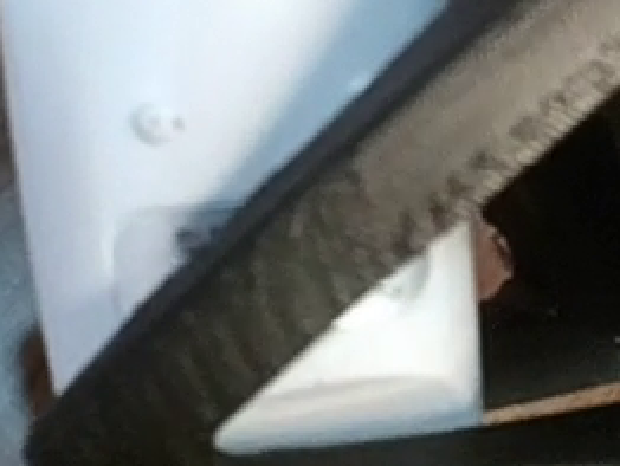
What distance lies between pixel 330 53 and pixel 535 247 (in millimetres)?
45

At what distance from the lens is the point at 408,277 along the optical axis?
68 mm

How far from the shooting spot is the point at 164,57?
0.067 m

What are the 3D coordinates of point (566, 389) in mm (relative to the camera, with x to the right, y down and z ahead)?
(34, 21, 102)

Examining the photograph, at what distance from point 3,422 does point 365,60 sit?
141mm

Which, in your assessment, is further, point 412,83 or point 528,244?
point 528,244

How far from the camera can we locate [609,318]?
99mm

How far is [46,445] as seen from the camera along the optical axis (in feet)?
0.202

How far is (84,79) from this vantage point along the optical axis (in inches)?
2.64

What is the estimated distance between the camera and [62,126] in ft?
0.224

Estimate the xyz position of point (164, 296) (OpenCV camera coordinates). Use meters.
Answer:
(-0.012, 0.005, 0.063)

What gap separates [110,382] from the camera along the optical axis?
0.060m

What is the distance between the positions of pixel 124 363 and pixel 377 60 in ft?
0.111

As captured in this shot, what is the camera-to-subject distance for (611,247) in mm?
96

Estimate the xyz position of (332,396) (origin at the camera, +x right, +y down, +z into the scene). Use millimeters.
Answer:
(2, 14, 68)

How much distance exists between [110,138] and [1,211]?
13.3cm

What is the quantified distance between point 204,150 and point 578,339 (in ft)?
0.195

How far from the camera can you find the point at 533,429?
0.068 m

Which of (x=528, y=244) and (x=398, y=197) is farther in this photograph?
(x=528, y=244)

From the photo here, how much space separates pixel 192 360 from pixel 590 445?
0.035 meters
